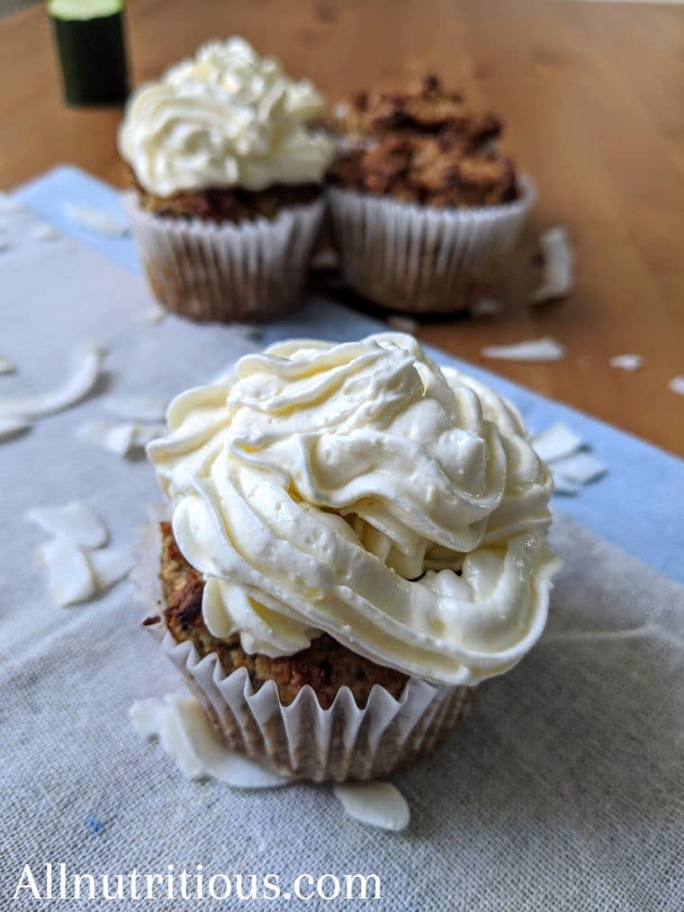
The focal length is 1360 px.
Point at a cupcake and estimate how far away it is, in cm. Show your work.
Location: (346, 552)
Opposite edges: (317, 778), (379, 337)
Size in pixels = √((379 - 317)² + (778 - 337)²) = 445 px
Real size ≈ 8.0 cm
Depth = focal length · real size / size in pixels = 1360 · 8.0 / 445 = 24.4 cm
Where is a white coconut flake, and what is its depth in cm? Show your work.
Location: (198, 744)
Opposite edges: (134, 703), (276, 787)
Size in pixels = √((276 - 134)² + (787 - 703)²) = 165 px
Real size ≈ 3.3 cm
Depth = focal length · real size / size in pixels = 1360 · 3.3 / 165 = 27.2 cm
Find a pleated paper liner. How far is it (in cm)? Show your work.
Location: (303, 717)
Opposite edges: (137, 600), (416, 759)
Size in pixels = √((416 - 137)² + (759 - 600)²) = 321 px
Real size ≈ 6.0 cm
Depth = focal length · real size / size in pixels = 1360 · 6.0 / 321 = 25.4 cm
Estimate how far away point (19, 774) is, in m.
0.259
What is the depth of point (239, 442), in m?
0.245
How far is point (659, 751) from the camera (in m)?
0.271
